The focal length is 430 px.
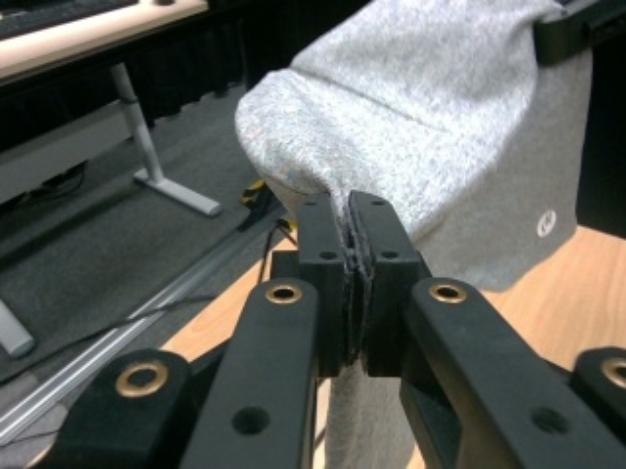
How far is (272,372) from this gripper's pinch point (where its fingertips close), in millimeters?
58

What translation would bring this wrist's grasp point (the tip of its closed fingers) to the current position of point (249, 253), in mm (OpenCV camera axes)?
(-233, 63, 1381)

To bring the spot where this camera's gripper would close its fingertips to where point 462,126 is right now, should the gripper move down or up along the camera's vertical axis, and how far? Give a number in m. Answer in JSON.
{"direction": "up", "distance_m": 0.049}

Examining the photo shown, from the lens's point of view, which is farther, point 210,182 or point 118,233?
point 210,182

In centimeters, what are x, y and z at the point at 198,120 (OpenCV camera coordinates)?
(-62.9, -62.8, 232.4)

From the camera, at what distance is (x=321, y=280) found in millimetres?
86

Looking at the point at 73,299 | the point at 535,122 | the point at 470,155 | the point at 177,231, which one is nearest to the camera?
the point at 470,155

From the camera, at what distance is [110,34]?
985 millimetres

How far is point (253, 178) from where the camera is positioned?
184.7 centimetres

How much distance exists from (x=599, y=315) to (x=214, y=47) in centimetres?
241.1

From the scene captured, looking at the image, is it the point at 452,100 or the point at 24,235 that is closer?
the point at 452,100

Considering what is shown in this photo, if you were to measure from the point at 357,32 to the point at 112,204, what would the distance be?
178.3 centimetres

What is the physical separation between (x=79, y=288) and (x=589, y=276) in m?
1.434

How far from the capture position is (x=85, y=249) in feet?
5.090

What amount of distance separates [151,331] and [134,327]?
0.059 m

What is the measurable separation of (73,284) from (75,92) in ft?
2.931

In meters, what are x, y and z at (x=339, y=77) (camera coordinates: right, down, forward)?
(0.012, -0.073, 0.197)

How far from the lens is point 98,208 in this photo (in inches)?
68.68

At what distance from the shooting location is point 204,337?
448 mm

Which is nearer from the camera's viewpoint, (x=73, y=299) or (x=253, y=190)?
(x=73, y=299)

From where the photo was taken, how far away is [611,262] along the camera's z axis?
49.4 centimetres

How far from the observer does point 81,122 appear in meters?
1.495

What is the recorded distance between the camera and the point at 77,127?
1488mm

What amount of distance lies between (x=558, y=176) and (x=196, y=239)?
1.443 metres

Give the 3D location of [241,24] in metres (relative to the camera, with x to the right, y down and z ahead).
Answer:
(-0.214, -0.628, 1.263)

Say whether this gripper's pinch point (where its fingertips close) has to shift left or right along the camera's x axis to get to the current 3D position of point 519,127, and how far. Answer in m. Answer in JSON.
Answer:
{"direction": "right", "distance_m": 0.085}

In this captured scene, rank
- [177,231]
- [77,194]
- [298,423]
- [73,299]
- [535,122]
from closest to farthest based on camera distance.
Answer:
[298,423], [535,122], [73,299], [177,231], [77,194]
